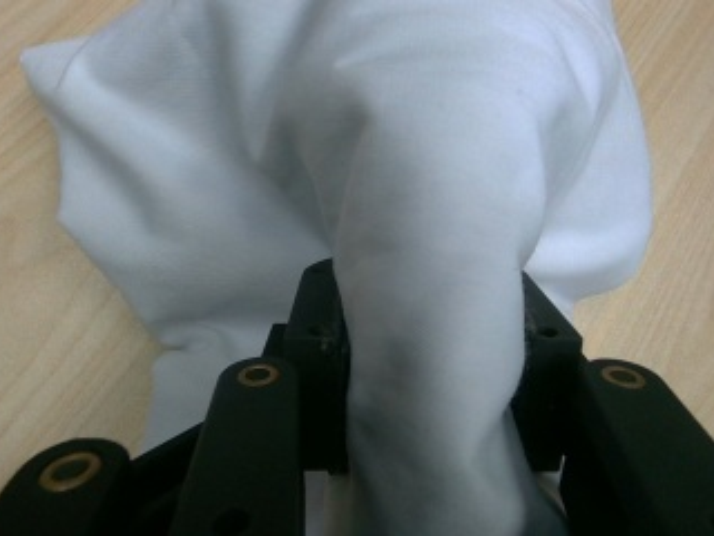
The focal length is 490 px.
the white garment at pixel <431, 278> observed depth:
6.8 centimeters.
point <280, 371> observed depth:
7.2 centimeters.
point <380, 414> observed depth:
7.1 centimeters.
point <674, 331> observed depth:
15.4 centimeters.
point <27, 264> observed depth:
13.4 centimeters.
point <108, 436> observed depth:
12.9 centimeters.
